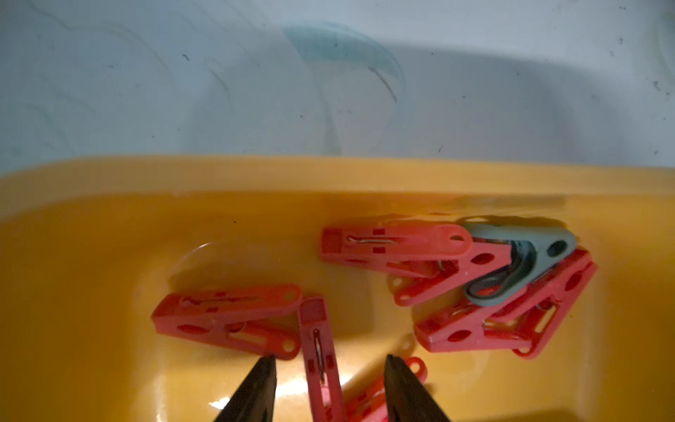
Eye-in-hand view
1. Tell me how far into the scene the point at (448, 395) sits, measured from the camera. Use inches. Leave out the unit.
4.8
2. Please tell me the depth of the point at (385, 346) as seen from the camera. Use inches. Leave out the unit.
4.5
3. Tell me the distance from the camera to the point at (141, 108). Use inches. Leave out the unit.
3.7
